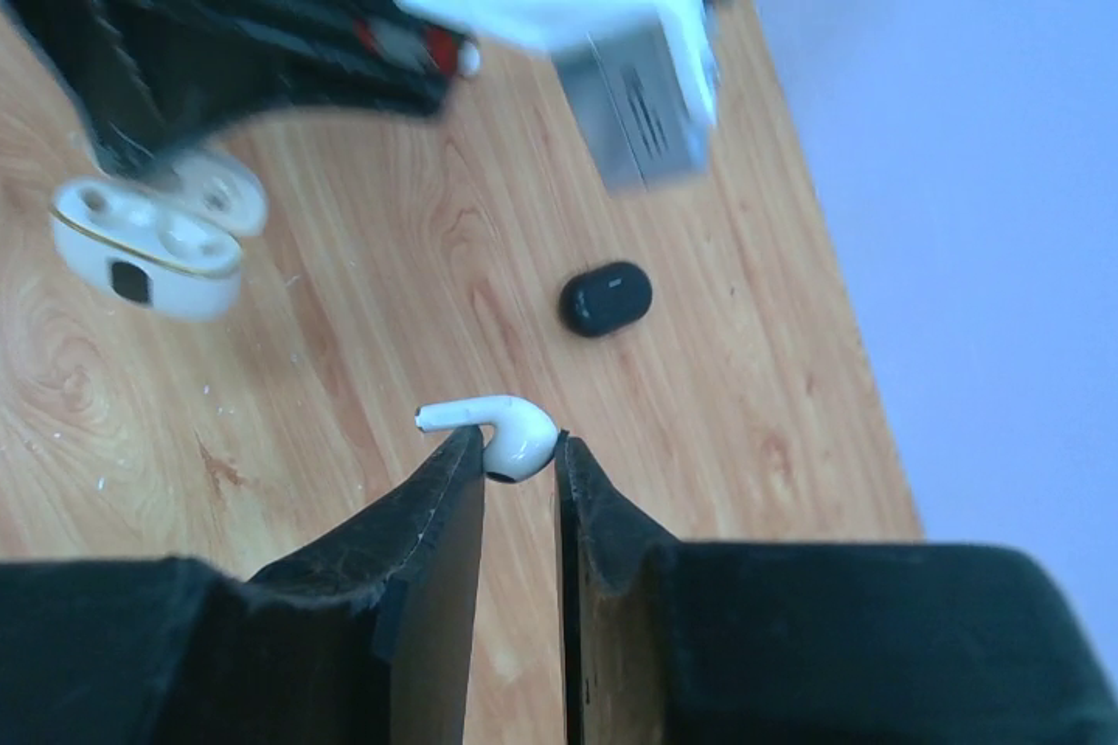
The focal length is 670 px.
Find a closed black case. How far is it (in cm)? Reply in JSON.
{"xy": [607, 298], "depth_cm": 39.4}
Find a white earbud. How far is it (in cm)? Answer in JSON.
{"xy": [506, 432], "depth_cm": 13.9}
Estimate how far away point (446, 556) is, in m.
0.080
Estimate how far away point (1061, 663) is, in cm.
3.1
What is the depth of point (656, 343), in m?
0.442
